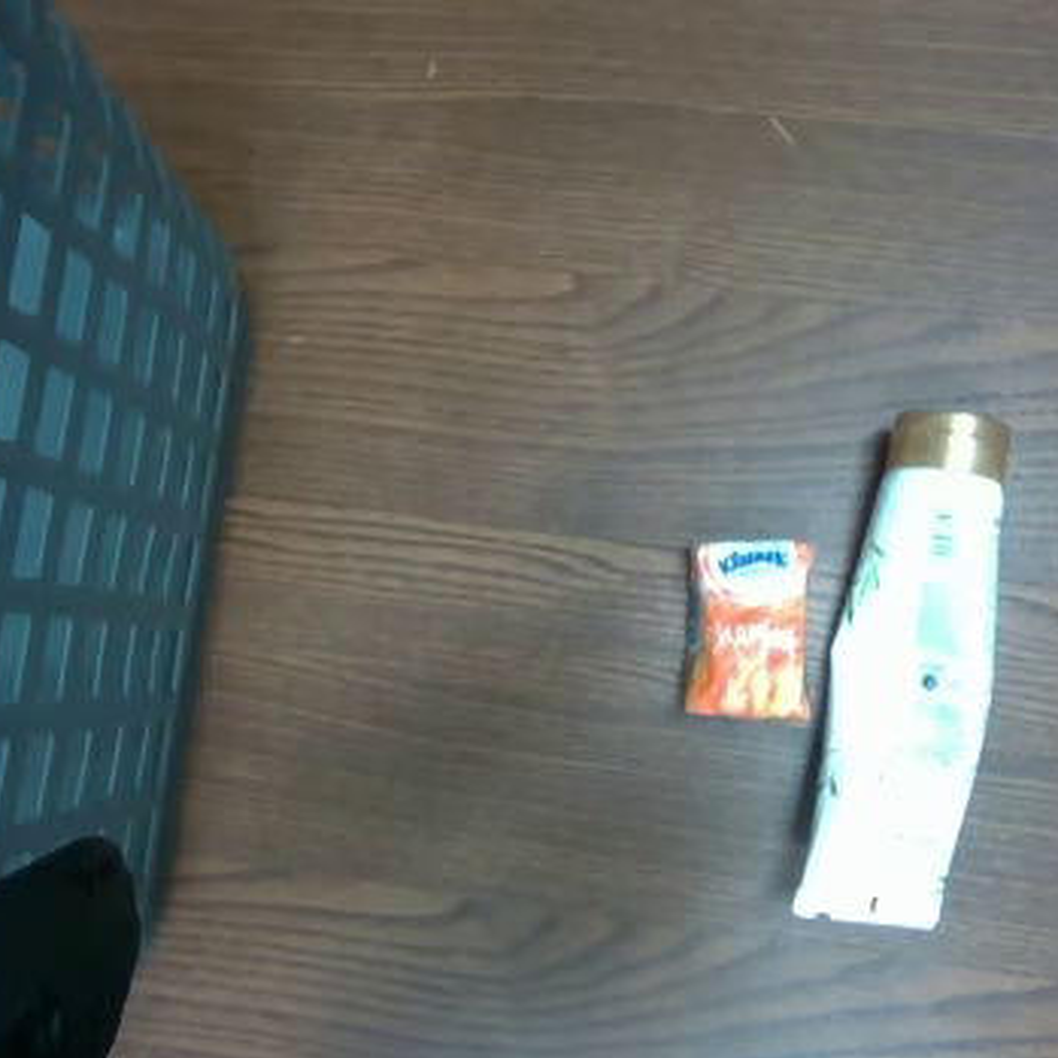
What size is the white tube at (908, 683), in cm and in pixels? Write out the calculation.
Physical span: about 20.9 cm
Opposite edges: (874, 923), (948, 413)
Span in pixels = sqrt((948 - 874)^2 + (923 - 413)^2) = 515 px
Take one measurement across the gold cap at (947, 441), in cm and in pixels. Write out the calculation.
Physical span: about 4.8 cm
Opposite edges: (892, 433), (1009, 450)
Span in pixels = sqrt((1009 - 892)^2 + (450 - 433)^2) = 118 px
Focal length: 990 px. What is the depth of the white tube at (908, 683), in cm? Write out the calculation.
Depth = focal length * physical span / span in pixels = 990 * 20.9 / 515 = 40.2 cm
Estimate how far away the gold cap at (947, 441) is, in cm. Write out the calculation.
Depth = focal length * physical span / span in pixels = 990 * 4.8 / 118 = 40.3 cm
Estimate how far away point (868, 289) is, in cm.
45.3
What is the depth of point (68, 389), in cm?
30.1
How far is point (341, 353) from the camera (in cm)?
46.1
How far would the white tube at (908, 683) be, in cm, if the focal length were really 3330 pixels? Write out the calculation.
Depth = focal length * physical span / span in pixels = 3330 * 20.9 / 515 = 135.1 cm
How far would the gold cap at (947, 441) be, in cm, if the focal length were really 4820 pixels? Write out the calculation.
Depth = focal length * physical span / span in pixels = 4820 * 4.8 / 118 = 196.1 cm
